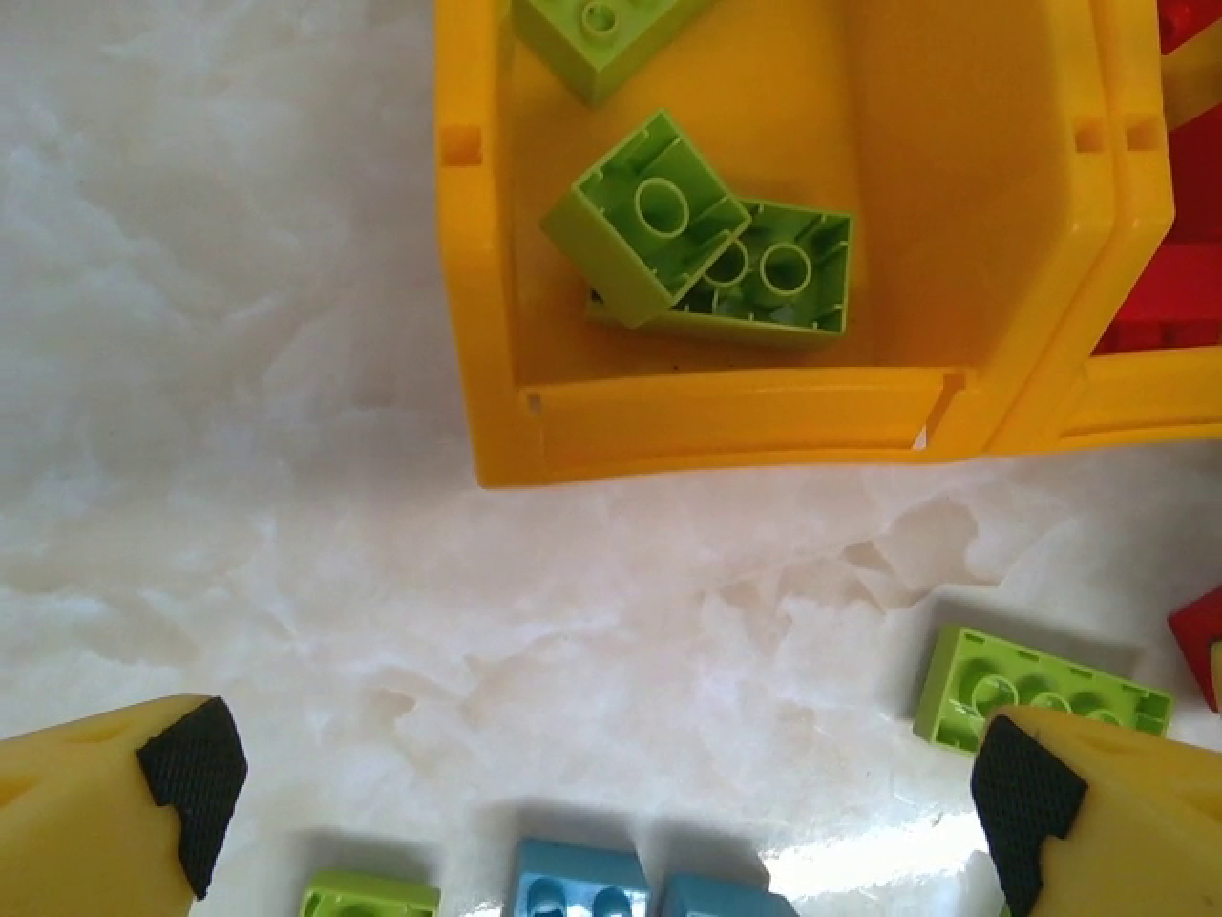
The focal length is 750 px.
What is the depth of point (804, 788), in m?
0.20
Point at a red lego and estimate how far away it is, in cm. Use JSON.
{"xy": [1194, 625], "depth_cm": 21.0}
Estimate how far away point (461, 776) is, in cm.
19.4
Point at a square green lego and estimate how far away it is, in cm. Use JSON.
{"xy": [646, 220], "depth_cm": 16.7}
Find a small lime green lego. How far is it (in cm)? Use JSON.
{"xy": [596, 42], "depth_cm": 18.6}
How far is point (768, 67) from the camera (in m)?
0.21
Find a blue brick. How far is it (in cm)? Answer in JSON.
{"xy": [562, 877], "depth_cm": 17.7}
